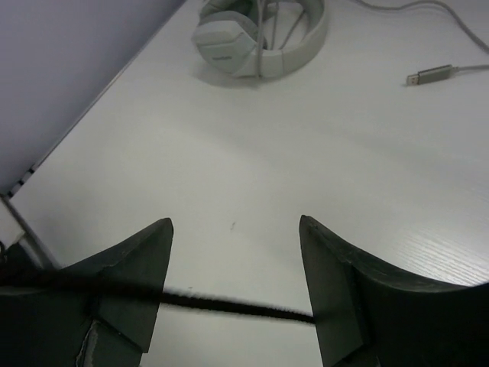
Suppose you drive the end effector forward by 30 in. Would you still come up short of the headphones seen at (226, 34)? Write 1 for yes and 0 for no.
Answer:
0
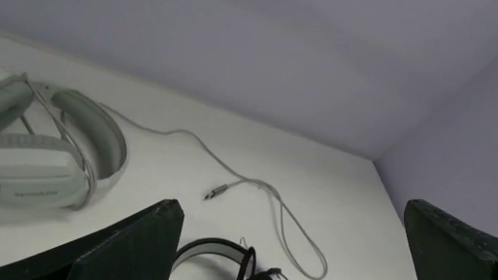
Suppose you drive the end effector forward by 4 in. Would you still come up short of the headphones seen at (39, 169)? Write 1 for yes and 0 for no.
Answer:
1
